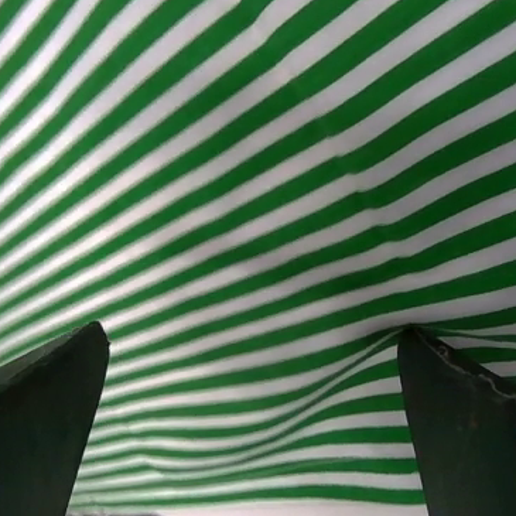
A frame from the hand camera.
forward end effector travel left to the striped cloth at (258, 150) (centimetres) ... 2.7
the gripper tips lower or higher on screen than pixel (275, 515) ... higher
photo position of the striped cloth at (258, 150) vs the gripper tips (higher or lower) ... higher
